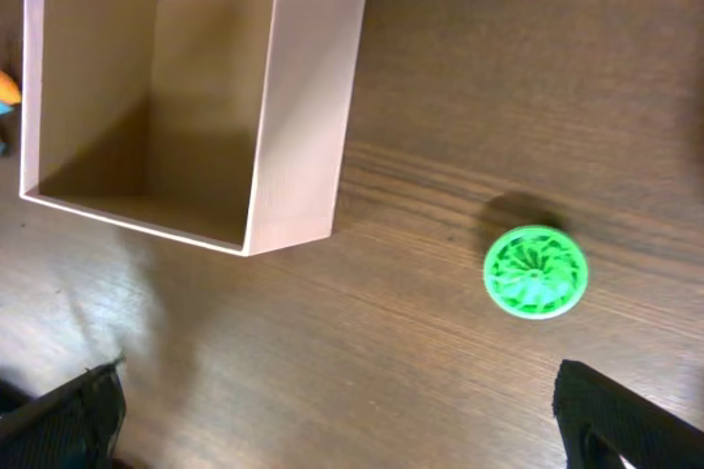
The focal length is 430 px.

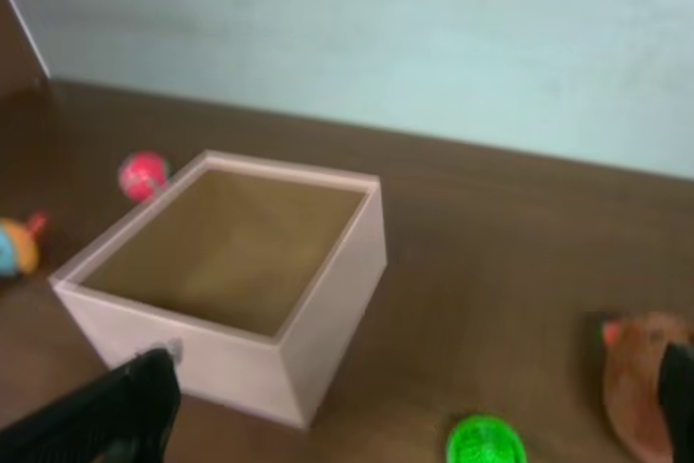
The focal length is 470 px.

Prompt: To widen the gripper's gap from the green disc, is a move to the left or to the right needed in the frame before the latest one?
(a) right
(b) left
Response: (b) left

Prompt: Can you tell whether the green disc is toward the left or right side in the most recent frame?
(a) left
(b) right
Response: (b) right

